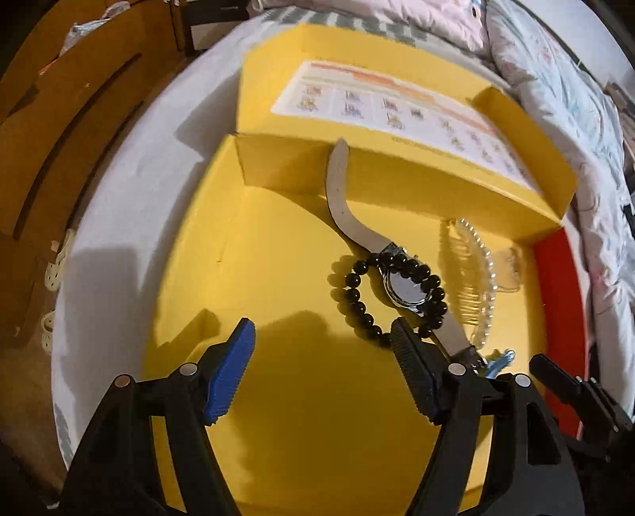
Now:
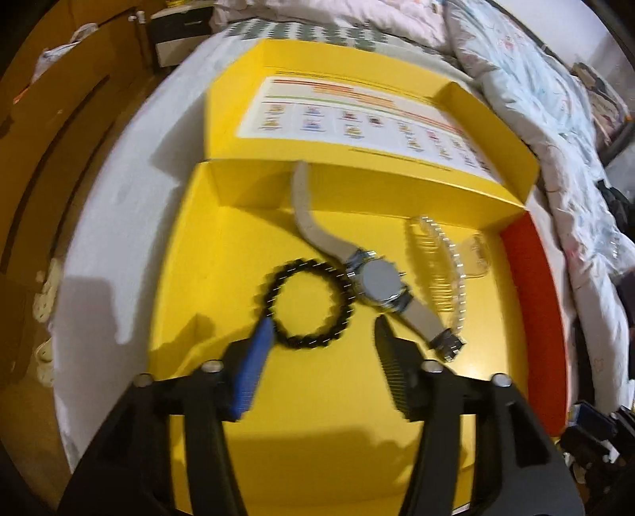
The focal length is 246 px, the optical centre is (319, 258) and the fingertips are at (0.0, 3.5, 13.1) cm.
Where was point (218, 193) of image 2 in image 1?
[245, 170]
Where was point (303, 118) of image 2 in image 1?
[342, 103]
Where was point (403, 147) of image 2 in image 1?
[445, 144]
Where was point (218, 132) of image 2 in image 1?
[251, 107]
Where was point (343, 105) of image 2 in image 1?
[384, 95]
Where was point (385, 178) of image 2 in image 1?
[426, 173]
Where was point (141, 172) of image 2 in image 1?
[164, 145]
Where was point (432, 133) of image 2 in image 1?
[473, 134]
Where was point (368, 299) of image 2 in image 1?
[393, 300]
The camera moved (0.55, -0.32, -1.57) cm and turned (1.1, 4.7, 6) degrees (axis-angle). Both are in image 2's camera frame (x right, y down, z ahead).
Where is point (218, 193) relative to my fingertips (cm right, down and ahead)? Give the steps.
Same point in image 1: (245, 170)
Lens distortion: small
Corrected for the turn = (245, 170) rotated by (-1.1, -4.7, -6) degrees = (214, 182)
Shift in y = 182 − 193 = -11 px
Pixels from centre = 182 − 258 = -76 px
Depth = (focal length × move down − pixels from centre × move ahead) / shift = (246 × (-0.32) − (-76) × (-1.57)) / (-11) = (-78.72 − 119.32) / (-11) = -198.04 / (-11) = 18.0 cm
Right of the camera ≈ -8.0 cm
Down from the camera ≈ -5.2 cm
Offset = (right, down, depth) − fingertips = (-8.0, -5.2, 18.0) − (0.0, 3.5, 13.1) = (-8.0, -8.7, 4.9) cm
Between the fingers? no
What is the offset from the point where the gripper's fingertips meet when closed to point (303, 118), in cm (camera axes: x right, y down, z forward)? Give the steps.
Same point in image 1: (342, 103)
Lens distortion: too large to triangulate
Depth by eye ≈ 19.9 cm
Right of the camera ≈ -1.5 cm
Down from the camera ≈ -12.8 cm
Offset = (right, down, depth) − fingertips = (-1.5, -12.8, 19.9) − (0.0, 3.5, 13.1) = (-1.5, -16.3, 6.8) cm
Between the fingers? no
